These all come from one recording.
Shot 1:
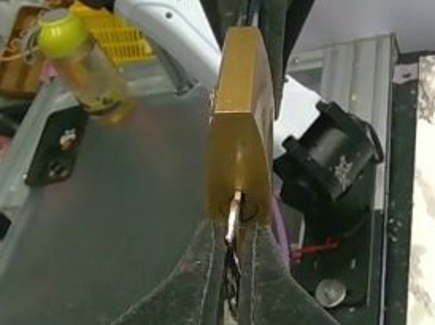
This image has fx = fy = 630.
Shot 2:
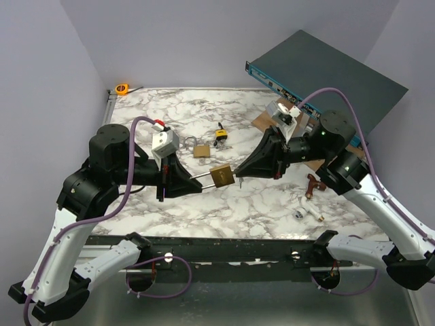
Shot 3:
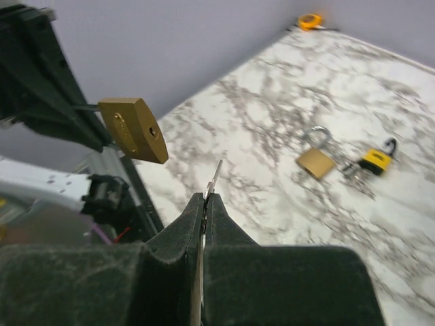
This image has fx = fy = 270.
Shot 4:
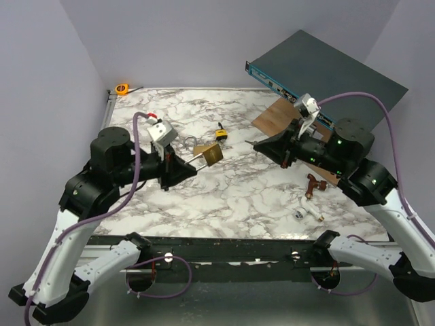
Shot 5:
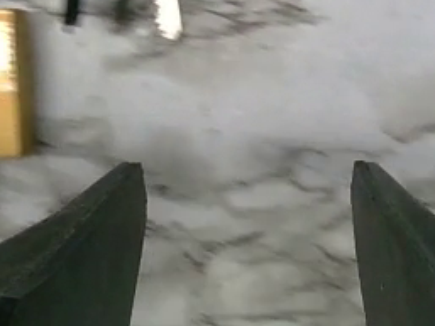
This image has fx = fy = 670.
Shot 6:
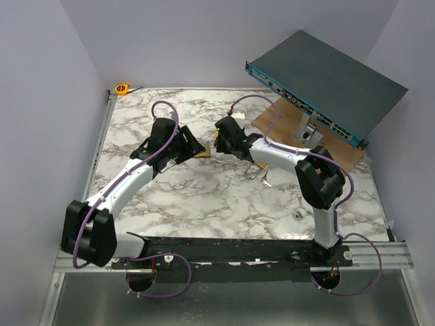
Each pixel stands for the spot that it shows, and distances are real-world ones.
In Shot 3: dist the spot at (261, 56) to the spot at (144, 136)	73.0 cm
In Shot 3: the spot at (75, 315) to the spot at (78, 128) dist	24.9 cm
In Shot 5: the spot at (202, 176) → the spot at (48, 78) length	6.4 cm
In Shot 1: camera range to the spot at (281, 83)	23.3 cm
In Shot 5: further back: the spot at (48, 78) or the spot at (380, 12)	the spot at (48, 78)
